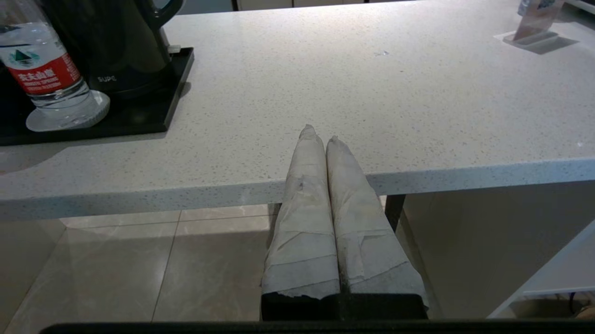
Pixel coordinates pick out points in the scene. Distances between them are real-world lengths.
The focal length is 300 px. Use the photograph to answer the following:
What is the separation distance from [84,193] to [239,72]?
11.45 inches

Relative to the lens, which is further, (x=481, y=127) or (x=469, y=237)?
(x=469, y=237)

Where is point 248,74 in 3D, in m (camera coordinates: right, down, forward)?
(-0.082, -0.154, 0.492)

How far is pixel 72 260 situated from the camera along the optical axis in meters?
1.237

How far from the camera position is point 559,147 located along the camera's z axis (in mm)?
335

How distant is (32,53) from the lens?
0.326 meters

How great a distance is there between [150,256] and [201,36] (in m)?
0.995

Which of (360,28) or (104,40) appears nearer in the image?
(104,40)

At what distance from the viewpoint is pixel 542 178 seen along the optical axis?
33.5 centimetres

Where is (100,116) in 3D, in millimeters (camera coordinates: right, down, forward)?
(-272, -71, 406)

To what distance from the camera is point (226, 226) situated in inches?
52.91

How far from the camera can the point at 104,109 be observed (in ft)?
1.341

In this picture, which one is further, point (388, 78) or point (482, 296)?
point (482, 296)

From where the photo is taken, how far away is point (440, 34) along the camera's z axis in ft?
1.858

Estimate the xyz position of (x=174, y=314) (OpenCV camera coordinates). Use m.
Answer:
(-0.454, 0.535, 1.083)

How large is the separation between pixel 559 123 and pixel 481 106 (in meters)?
0.089

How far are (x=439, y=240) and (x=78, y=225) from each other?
1.515 metres

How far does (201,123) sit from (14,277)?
1.226 m

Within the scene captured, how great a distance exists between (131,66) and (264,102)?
197mm

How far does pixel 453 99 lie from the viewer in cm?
41.0

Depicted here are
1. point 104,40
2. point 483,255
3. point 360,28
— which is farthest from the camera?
point 483,255

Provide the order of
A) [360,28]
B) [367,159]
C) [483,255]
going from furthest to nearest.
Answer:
[483,255] → [360,28] → [367,159]

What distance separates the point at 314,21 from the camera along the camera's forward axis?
0.649m
